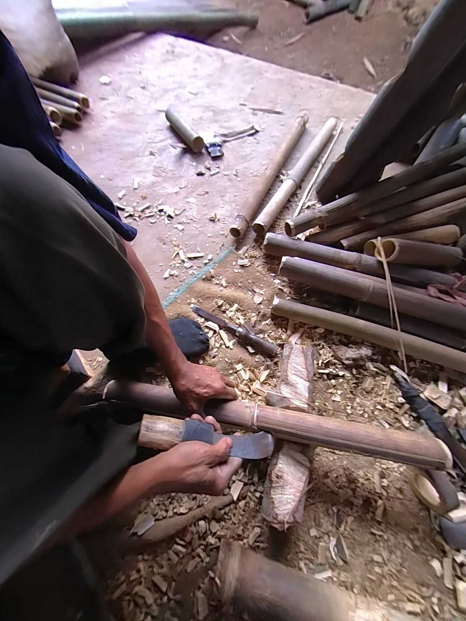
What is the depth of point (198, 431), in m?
0.336
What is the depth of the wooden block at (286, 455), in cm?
45.8
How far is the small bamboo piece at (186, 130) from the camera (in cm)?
85.2
